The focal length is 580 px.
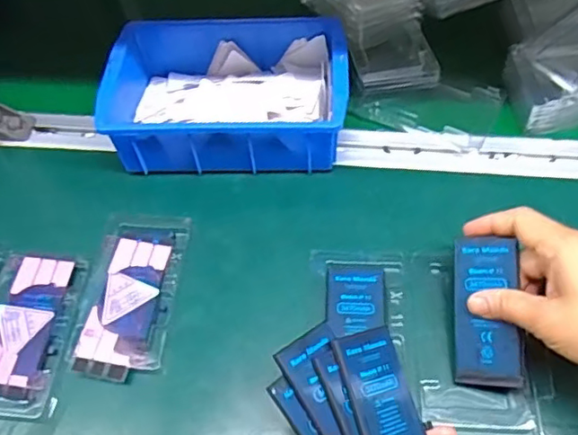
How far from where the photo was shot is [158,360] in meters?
0.420

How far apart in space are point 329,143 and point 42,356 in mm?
271

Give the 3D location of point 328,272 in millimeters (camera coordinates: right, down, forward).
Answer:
(31, 42, 443)

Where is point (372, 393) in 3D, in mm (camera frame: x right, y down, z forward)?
(50, 105, 346)

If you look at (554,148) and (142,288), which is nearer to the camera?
(142,288)

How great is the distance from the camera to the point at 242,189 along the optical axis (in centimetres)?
49.1

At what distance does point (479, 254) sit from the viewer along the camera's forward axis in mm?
401

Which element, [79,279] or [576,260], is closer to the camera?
[576,260]

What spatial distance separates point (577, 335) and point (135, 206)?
1.130 feet

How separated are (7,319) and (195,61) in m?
0.288

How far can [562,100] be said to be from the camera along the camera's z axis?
48.2 centimetres

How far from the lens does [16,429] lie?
40.1cm

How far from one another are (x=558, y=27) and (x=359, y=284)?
0.303m

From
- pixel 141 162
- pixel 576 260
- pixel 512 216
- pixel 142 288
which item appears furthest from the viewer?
pixel 141 162

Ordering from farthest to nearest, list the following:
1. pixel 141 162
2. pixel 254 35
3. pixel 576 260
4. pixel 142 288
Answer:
1. pixel 254 35
2. pixel 141 162
3. pixel 142 288
4. pixel 576 260

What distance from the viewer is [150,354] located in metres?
0.421

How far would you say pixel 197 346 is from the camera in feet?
1.397

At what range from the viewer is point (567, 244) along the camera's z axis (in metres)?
0.349

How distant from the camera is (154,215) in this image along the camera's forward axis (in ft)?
1.578

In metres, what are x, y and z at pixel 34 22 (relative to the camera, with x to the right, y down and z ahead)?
(-0.322, -0.247, 0.728)

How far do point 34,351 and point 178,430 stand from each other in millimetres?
123

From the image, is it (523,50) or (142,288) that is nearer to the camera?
(142,288)

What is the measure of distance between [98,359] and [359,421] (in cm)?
19.5
